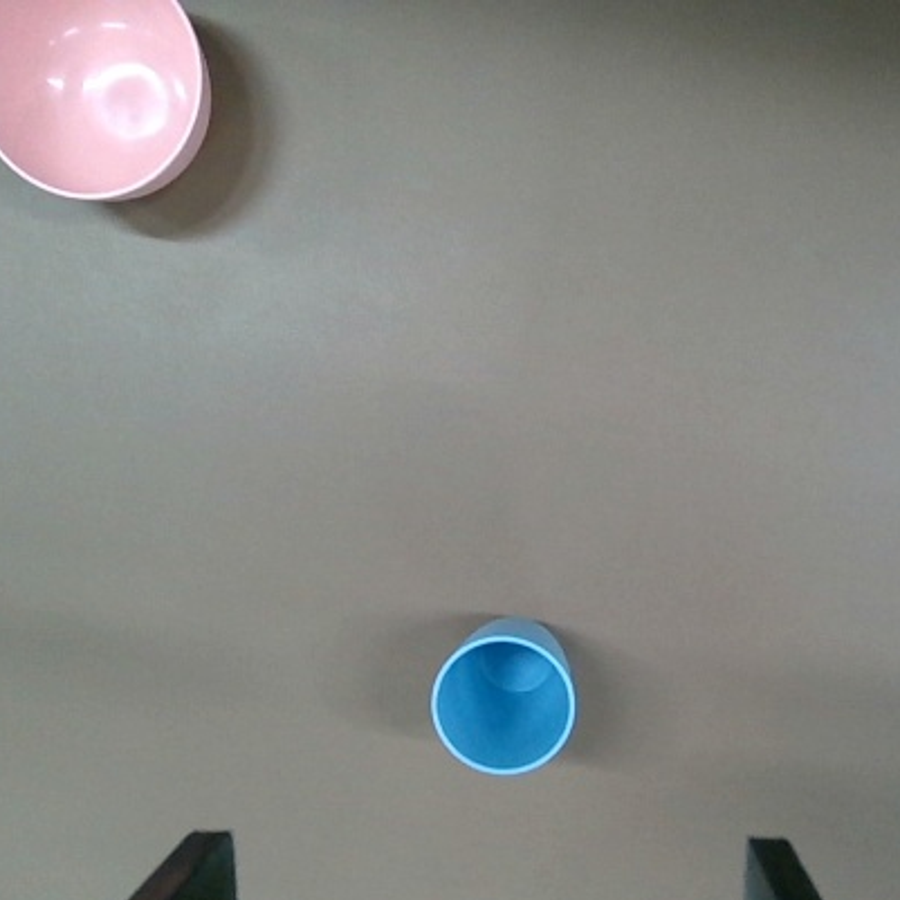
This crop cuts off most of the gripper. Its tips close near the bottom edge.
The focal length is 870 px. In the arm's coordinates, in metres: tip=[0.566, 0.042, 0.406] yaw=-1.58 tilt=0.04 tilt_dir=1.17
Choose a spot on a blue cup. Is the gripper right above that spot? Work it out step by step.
Blue cup: pixel (501, 696)
Going straight down, the gripper lands at: (557, 570)
Offset right in the image ~ -0.036 m
Offset up in the image ~ -0.081 m
Image right, in the arm's axes = (cos(yaw), sin(yaw)) = (cos(-1.58), sin(-1.58)) = (-0.009, -1.000)
Image up, in the arm's axes = (-sin(yaw), cos(yaw)) = (1.000, -0.009)
Move = offset right * image right + offset up * image up = -0.036 * (-0.009, -1.000) + (-0.081) * (1.000, -0.009) = (-0.081, 0.037) m
Goal = tip + move = (0.566, 0.042) + (-0.081, 0.037) = (0.485, 0.079) m
Length of the move = sqrt((-0.081)**2 + 0.037**2) = 0.089 m
Lined up (within 0.02 m)? 0.089 >= 0.02, so no
